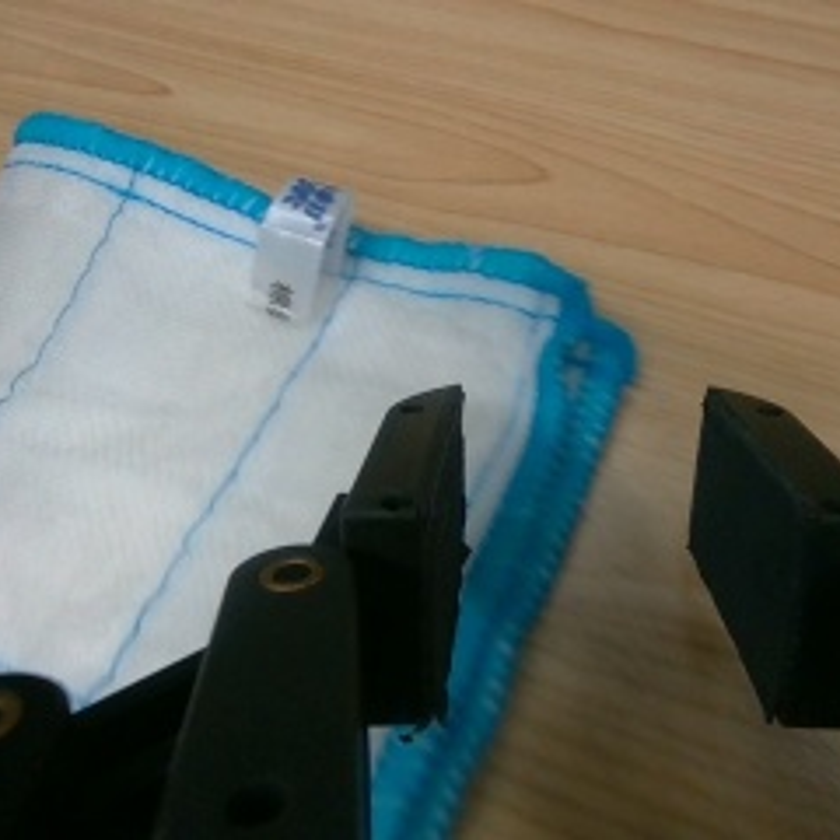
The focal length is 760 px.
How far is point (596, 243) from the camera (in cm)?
15.1
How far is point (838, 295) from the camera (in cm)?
13.9
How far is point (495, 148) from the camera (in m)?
0.165
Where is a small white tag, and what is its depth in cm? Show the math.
Location: (309, 215)
Edge pixels: (286, 318), (313, 184)
Size in pixels = √((313 - 286)² + (318 - 184)²) = 137 px
Real size ≈ 2.4 cm
Distance = focal length · real size / size in pixels = 760 · 2.4 / 137 = 13.3 cm
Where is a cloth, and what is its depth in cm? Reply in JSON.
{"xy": [15, 526], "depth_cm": 12.8}
